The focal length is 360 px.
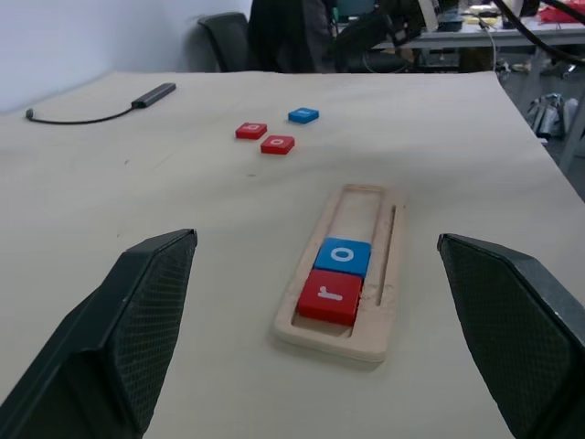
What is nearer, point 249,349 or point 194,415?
point 194,415

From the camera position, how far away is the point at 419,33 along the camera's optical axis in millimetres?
295

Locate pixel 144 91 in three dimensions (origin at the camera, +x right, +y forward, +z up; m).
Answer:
(-0.273, 0.664, 0.243)

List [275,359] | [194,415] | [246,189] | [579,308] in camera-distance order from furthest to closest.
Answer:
[246,189] → [275,359] → [194,415] → [579,308]

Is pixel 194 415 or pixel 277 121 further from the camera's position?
pixel 277 121

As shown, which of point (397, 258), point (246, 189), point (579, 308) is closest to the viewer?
point (579, 308)

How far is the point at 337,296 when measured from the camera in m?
0.19

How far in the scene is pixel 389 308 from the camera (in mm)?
183

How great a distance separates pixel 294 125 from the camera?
0.46 m

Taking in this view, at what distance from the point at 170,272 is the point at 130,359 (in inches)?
0.91

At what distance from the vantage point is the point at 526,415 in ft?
0.21

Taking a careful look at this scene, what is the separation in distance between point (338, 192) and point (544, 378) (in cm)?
23.5

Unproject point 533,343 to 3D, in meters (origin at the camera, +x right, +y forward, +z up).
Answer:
(0.044, 0.064, -0.022)

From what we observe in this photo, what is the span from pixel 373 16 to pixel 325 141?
0.14 meters

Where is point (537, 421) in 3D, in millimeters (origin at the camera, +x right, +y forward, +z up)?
(43, 63, -35)

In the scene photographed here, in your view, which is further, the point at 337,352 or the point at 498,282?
the point at 337,352

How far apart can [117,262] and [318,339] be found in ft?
0.39

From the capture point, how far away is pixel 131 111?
565 mm

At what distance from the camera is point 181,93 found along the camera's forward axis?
25.17 inches

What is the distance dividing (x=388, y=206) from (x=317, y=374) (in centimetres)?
14.5

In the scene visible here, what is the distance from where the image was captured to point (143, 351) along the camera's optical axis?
2.62 inches

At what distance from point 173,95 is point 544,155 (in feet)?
1.83

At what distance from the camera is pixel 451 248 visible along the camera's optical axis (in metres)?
0.10
